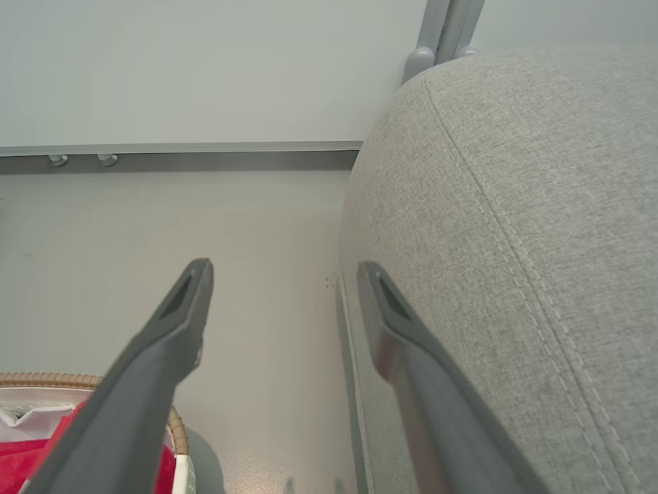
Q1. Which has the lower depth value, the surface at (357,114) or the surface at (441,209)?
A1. The surface at (441,209) is nearer the lens.

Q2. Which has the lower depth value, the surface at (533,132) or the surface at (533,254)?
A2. The surface at (533,254) is nearer the lens.

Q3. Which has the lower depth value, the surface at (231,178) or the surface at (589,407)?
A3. The surface at (589,407) is nearer the lens.

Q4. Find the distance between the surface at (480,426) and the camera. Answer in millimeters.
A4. Close to 67 millimetres.

